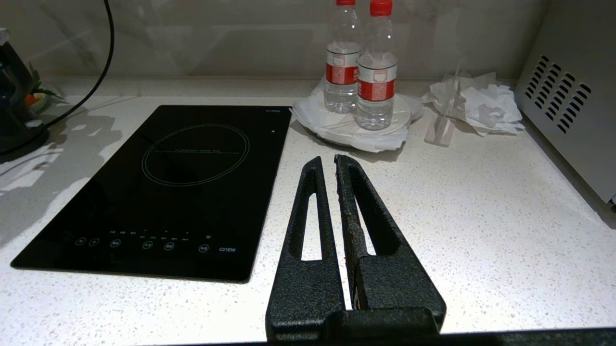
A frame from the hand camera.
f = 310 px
how far is it the spot at pixel (582, 158) to the white speckled stone counter at (481, 216)
In centimetres, please.
19.4

how far past the spot at pixel (582, 158) is the spot at pixel (276, 90), depth-wise
In centimetres, please.
24.1

please estimate depth for the white speckled stone counter at (481, 216)
In centimetres, please.
42.7

Report the depth value at the spot at pixel (528, 245). In centimetres, please.
38.8

